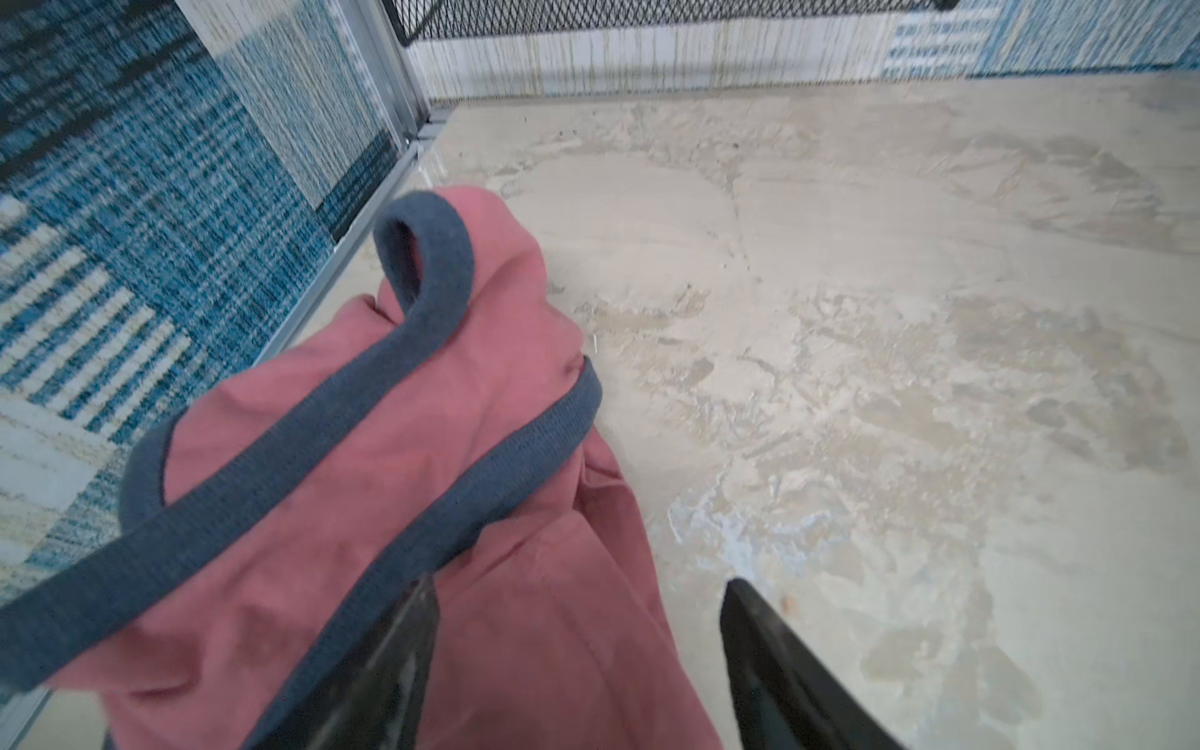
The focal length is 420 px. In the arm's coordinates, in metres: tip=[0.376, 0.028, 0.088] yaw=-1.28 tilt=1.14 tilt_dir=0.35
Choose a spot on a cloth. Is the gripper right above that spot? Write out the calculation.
Cloth: at (389, 455)
Going straight down, the gripper lands at: (583, 622)
Error right in the image ≈ -0.059 m
Error up in the image ≈ 0.043 m
Image right, in the arm's axes = (cos(yaw), sin(yaw)) = (cos(-1.28), sin(-1.28)) = (0.287, -0.958)
Image up, in the arm's axes = (-sin(yaw), cos(yaw)) = (0.958, 0.287)
Move = error right · image right + error up · image up = -0.059 · (0.287, -0.958) + 0.043 · (0.958, 0.287) = (0.024, 0.069) m
Goal = tip + move = (0.376, 0.028) + (0.024, 0.069) = (0.400, 0.097) m
Length of the move = √(0.024² + 0.069²) = 0.073 m
Lined up (within 0.02 m)? 0.073 ≥ 0.02, so no
